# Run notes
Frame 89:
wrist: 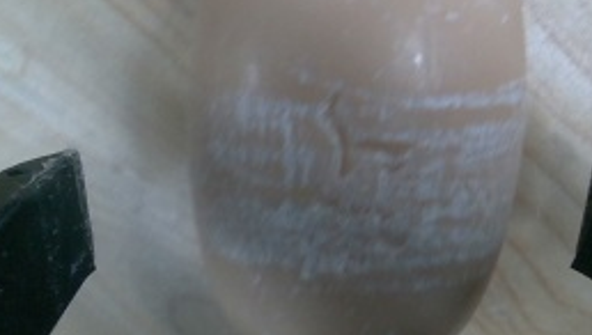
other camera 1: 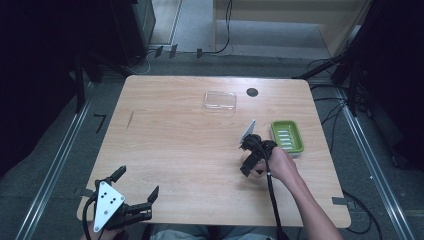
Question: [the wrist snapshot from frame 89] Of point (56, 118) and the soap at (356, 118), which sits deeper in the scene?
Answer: point (56, 118)

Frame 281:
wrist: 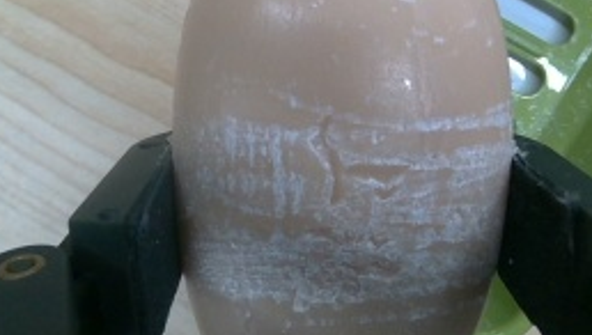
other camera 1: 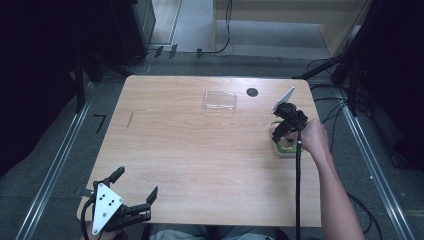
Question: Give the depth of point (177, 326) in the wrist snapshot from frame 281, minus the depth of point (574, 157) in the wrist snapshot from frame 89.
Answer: 3.3 inches

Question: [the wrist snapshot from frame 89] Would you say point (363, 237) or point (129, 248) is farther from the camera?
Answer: point (129, 248)

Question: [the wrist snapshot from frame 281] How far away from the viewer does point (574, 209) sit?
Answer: 2.8 inches

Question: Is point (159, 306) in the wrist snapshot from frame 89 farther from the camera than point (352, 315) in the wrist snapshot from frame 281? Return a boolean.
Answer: true

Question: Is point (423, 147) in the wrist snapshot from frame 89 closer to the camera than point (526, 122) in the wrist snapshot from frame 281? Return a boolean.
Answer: true

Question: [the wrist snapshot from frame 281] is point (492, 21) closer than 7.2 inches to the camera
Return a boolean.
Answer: true

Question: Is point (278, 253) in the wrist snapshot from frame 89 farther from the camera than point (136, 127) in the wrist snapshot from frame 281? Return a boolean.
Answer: false

